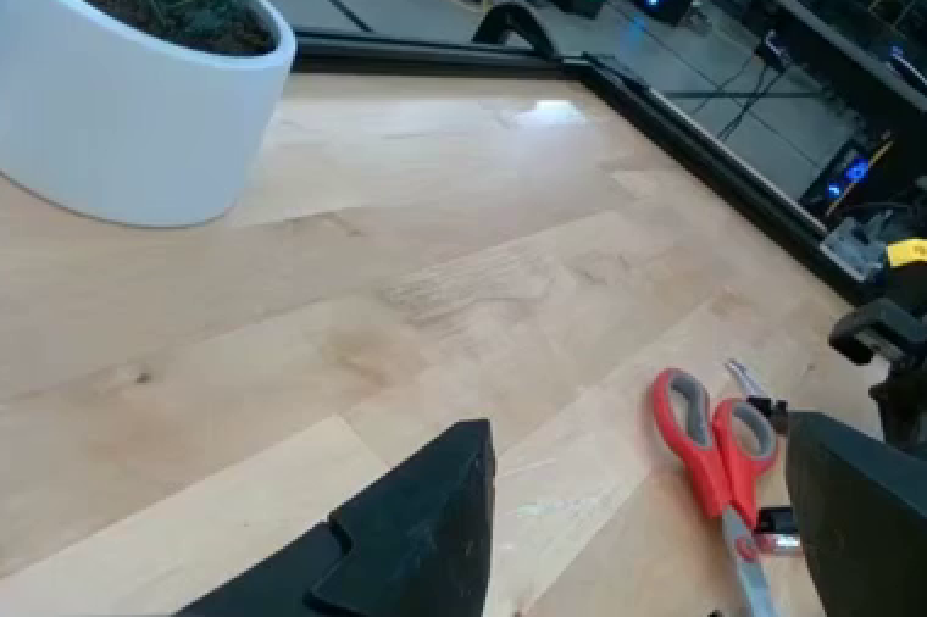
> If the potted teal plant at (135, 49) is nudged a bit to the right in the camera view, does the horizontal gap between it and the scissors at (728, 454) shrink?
yes
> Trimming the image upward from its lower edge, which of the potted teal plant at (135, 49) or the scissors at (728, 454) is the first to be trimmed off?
the scissors
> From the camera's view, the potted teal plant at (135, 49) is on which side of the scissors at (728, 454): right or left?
left
